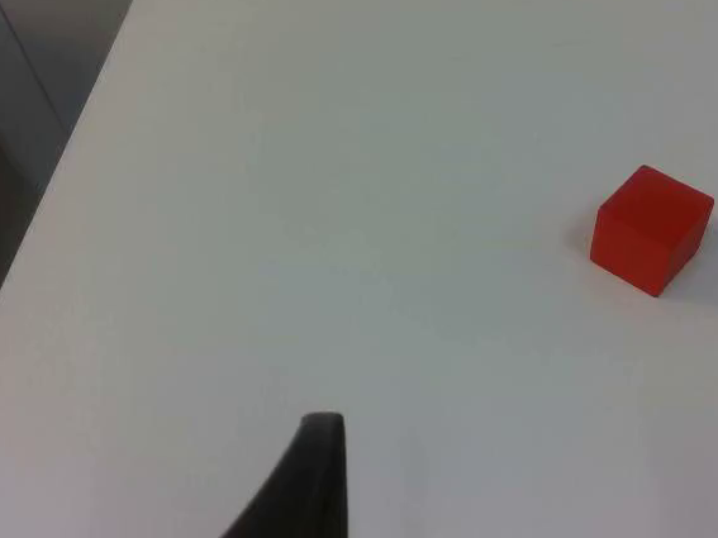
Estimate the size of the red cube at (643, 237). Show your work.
Actual size ≈ 6.7 cm
Edges: (623, 280), (673, 179)
Size in the image = √((673 - 623)² + (280 - 179)²) = 113 px
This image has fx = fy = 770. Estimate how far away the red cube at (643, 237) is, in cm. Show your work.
Distance = focal length · actual size / size in the image = 770 · 6.7 / 113 = 45.7 cm
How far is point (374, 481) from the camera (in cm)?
41.6
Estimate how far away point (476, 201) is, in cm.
53.7
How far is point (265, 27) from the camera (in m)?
0.69
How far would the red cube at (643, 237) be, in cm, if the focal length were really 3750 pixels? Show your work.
Distance = focal length · actual size / size in the image = 3750 · 6.7 / 113 = 222.3 cm
